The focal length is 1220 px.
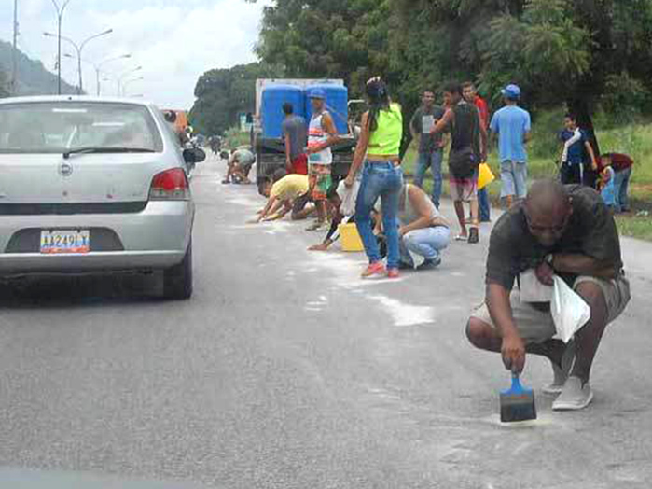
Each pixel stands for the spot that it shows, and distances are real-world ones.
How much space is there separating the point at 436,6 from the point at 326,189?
6.32 meters

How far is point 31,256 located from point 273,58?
34132mm

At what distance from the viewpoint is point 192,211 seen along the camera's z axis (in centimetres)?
1011

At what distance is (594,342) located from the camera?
6204 millimetres

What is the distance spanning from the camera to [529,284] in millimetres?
6177

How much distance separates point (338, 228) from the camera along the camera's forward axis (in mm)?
13984

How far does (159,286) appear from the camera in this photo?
429 inches

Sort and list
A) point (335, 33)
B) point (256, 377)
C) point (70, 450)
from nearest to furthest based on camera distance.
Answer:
1. point (70, 450)
2. point (256, 377)
3. point (335, 33)

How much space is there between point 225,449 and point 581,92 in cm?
1617

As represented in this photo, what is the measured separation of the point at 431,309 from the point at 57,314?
9.41 feet

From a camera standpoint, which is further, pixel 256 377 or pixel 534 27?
pixel 534 27

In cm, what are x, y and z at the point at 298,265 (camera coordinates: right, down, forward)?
(-28, 21, 1247)

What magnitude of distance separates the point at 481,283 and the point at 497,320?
5012mm

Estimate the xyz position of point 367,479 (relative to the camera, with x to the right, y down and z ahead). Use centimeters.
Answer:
(17, 97, 506)

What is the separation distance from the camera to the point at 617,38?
19142 mm

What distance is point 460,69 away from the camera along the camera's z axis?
21704mm

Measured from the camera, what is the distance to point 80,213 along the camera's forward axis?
919 centimetres

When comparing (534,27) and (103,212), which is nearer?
(103,212)

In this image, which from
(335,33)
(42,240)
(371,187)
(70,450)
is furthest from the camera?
(335,33)

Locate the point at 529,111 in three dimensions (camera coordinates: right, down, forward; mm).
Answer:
(3531, -2308, 21203)

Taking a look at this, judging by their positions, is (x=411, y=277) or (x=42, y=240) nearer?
(x=42, y=240)

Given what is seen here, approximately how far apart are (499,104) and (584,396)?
48.4ft

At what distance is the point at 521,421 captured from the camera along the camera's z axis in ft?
19.4
